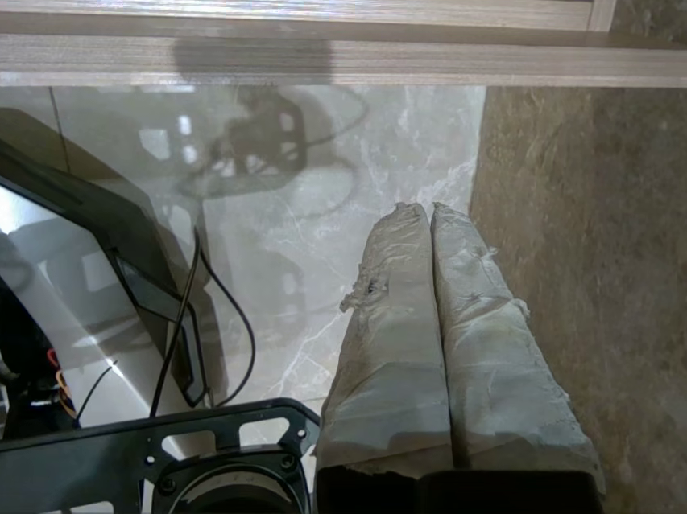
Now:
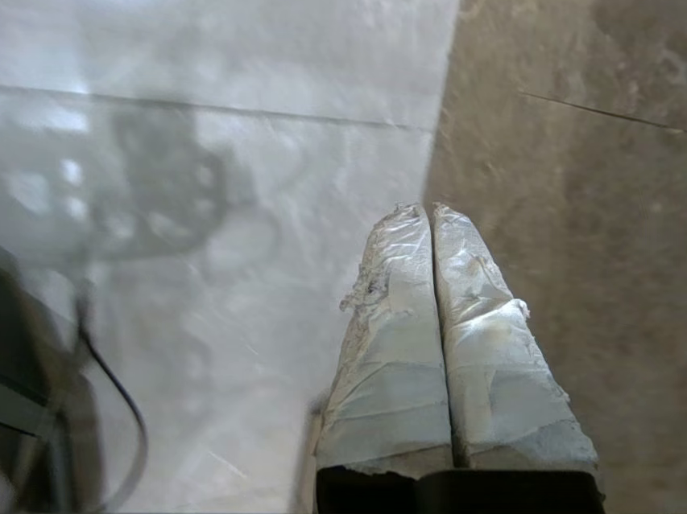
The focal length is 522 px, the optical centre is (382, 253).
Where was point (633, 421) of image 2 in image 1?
[646, 316]
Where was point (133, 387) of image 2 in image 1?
[242, 300]
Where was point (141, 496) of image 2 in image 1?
[257, 391]
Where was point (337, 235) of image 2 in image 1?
[403, 168]
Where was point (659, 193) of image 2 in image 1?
[666, 112]
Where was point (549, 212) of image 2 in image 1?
[581, 137]
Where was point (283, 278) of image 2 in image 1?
[357, 208]
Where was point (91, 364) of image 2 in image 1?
[210, 281]
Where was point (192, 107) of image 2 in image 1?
hidden
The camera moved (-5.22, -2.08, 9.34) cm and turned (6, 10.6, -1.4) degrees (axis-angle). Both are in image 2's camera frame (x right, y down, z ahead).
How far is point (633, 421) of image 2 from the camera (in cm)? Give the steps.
Same point in image 1: (646, 316)
Lens distortion: small
With the camera's turn undone = (646, 316) rotated by (-6, -10.6, 1.4) degrees = (535, 371)
Disparity in x = 535 - 633 = -98 px
Pixels from centre = 535 - 382 = 153 px
Depth = (focal length * move right - pixels from centre * move ahead) / disparity = (522 * (-5.22) - 153 * 9.34) / (-98) = (-2724.84 - 1429.02) / (-98) = -4153.86 / (-98) = 42.4 cm
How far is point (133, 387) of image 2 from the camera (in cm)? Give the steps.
Same point in image 1: (242, 300)
Lens distortion: small
With the camera's turn undone = (242, 300) rotated by (-6, -10.6, 1.4) degrees = (127, 356)
Disparity in y = 356 - 387 = -31 px
Pixels from centre = 356 - 253 = 103 px
Depth = (focal length * move down - pixels from centre * move ahead) / disparity = (522 * (-2.08) - 103 * 9.34) / (-31) = (-1085.76 - 962.02) / (-31) = -2047.78 / (-31) = 66.1 cm
